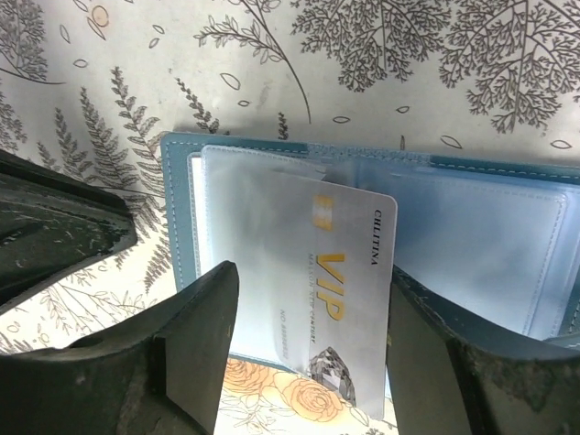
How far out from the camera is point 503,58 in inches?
4.64

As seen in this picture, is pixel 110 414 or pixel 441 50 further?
pixel 441 50

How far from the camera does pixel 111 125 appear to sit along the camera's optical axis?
0.17 meters

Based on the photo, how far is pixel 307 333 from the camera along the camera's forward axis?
149 millimetres

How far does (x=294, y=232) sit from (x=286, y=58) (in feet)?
0.20

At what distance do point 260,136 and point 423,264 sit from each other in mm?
76

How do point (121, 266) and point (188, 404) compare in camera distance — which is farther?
point (121, 266)

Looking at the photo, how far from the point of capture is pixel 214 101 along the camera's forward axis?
5.98 inches

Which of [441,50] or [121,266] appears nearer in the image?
[441,50]

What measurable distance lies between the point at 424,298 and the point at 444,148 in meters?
0.06

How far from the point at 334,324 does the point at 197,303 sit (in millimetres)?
57

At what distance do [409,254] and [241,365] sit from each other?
10.4 centimetres

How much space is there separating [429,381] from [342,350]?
0.06m

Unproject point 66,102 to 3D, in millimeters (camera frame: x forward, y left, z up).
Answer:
(173, 96, 49)

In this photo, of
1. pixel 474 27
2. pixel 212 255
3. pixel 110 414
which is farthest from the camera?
pixel 212 255

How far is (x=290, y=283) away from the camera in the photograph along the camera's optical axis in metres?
0.15

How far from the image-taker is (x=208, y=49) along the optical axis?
146 mm

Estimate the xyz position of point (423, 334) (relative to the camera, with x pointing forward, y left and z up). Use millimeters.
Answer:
(87, -30, -26)

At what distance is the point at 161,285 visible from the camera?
19.1cm

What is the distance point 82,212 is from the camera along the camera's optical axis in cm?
15.0

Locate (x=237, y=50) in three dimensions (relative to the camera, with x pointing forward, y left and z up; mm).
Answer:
(143, 19, 60)

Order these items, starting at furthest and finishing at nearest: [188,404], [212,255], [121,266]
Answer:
[121,266], [212,255], [188,404]

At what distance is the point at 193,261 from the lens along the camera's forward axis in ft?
0.56
